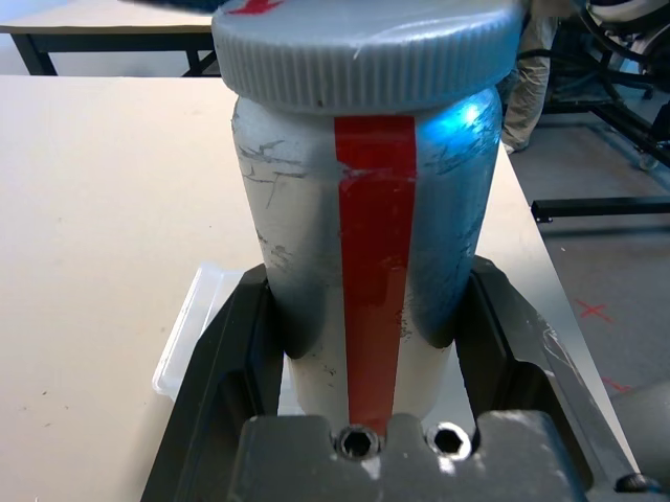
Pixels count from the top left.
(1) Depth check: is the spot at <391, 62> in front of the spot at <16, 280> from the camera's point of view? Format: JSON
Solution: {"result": true}
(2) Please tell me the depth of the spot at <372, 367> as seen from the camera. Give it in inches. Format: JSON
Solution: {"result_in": 4.4}
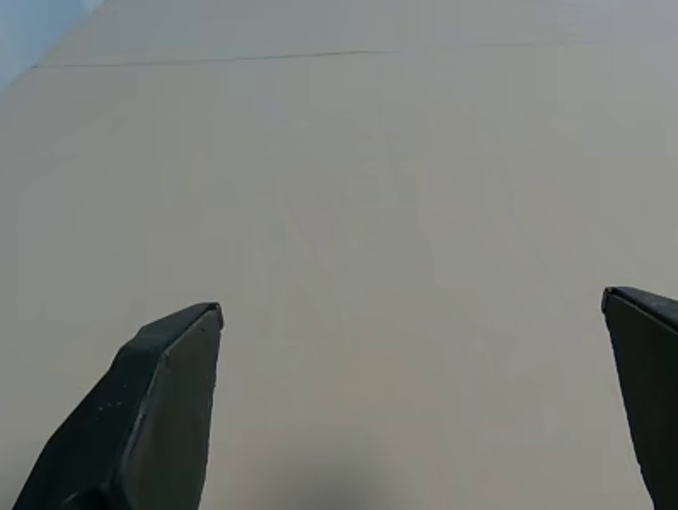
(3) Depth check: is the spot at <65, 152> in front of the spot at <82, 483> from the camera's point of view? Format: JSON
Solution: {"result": false}
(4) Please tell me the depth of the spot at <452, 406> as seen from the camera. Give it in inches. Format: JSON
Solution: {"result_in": 7.7}
